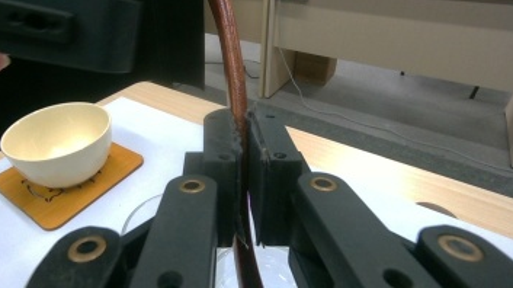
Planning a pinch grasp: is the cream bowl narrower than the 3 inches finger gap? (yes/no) No
